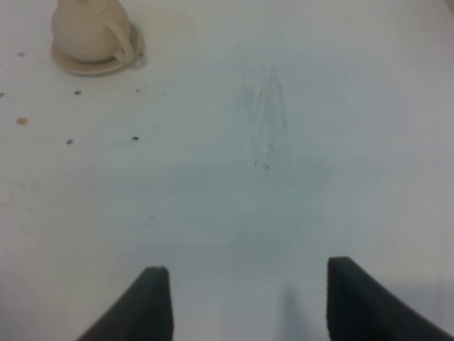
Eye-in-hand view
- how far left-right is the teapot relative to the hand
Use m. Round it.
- left by 0.14 m
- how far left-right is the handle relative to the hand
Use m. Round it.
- left by 0.11 m
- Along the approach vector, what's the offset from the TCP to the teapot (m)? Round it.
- 0.40 m
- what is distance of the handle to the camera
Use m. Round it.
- 0.50 m
